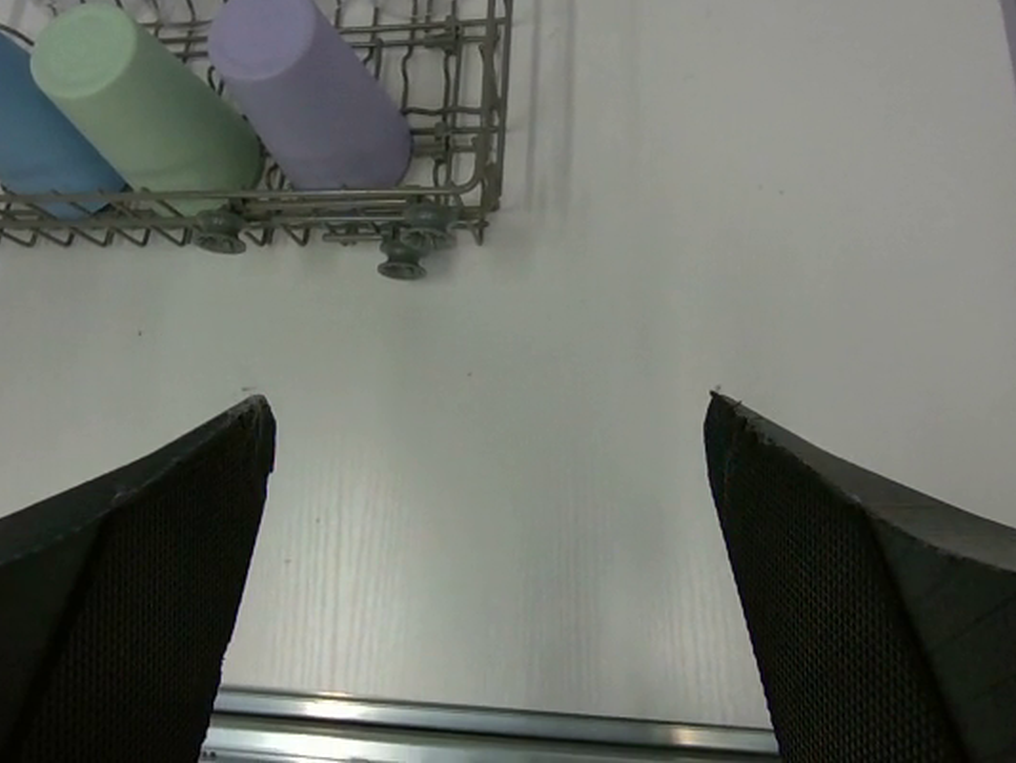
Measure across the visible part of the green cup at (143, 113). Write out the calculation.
Real size ≈ 6.8 cm
Edge pixels: (103, 154), (188, 69)
Size in the image = √((188 − 103)² + (154 − 69)²) = 120 px
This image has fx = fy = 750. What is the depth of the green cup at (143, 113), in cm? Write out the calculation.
Distance = focal length × real size ÷ size in the image = 750 × 6.8 ÷ 120 = 42.5 cm
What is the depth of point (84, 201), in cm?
44.7
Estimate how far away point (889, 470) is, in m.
0.401
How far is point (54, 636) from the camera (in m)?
0.075
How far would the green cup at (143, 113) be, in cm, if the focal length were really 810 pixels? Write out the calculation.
Distance = focal length × real size ÷ size in the image = 810 × 6.8 ÷ 120 = 45.9 cm
